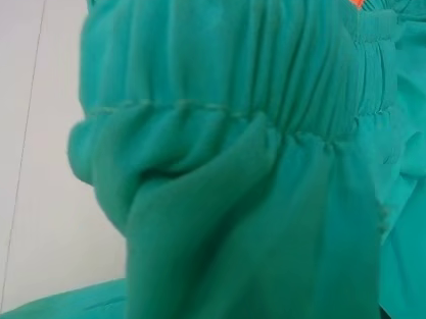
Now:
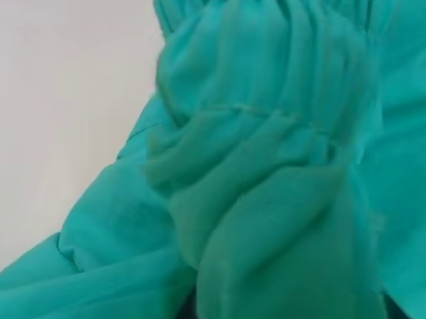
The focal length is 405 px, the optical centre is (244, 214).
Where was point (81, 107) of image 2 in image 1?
hidden
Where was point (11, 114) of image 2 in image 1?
hidden
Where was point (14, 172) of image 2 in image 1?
hidden
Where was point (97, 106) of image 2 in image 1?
hidden
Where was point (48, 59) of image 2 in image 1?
hidden
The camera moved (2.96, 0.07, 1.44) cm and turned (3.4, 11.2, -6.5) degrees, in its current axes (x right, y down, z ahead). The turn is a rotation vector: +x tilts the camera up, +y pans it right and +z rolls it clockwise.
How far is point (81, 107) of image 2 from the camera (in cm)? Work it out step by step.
Same point in image 1: hidden, so can't triangulate
Depth by eye: about 23.5 cm
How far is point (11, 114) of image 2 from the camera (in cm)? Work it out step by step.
Same point in image 1: hidden, so can't triangulate
Depth by eye: about 23.7 cm
